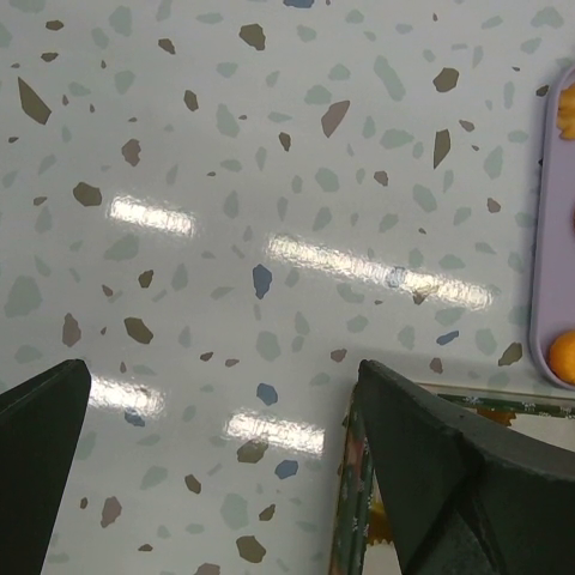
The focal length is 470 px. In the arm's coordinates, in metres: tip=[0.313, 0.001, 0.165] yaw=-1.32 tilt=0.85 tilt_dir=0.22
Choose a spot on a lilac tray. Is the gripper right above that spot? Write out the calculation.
Lilac tray: at (568, 270)
Spot straight below the gripper: (222, 332)
Error right in the picture ≈ 0.231 m
Error up in the picture ≈ 0.042 m
Picture right, in the arm's axes = (cos(yaw), sin(yaw)) = (cos(-1.32), sin(-1.32)) = (0.248, -0.969)
Picture up, in the arm's axes = (-sin(yaw), cos(yaw)) = (0.969, 0.248)
Move = error right × picture right + error up × picture up = 0.231 × (0.248, -0.969) + 0.042 × (0.969, 0.248) = (0.098, -0.213) m
Target = tip + move = (0.313, 0.001) + (0.098, -0.213) = (0.411, -0.212) m
Length of the move = √(0.098² + (-0.213)²) = 0.234 m
Lined up (within 0.02 m)? 0.234 ≥ 0.02, so no
